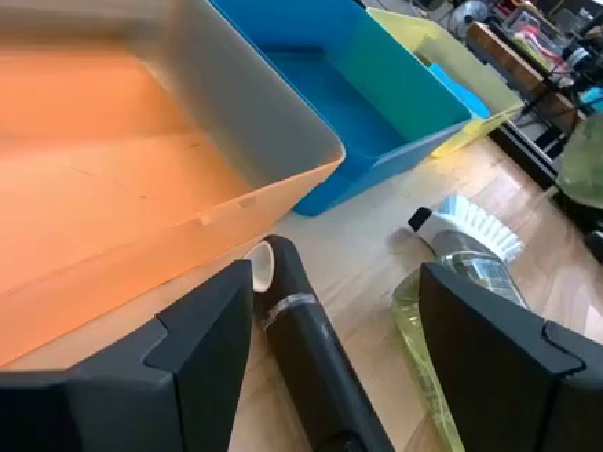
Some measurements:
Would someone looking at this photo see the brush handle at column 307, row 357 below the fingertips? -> Yes
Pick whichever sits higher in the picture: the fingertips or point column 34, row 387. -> The fingertips
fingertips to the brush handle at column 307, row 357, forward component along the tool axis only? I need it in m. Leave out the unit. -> 0.069
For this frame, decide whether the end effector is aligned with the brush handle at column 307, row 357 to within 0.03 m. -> No
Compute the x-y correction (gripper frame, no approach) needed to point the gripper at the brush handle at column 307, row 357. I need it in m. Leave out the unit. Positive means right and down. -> (-0.008, 0.076)
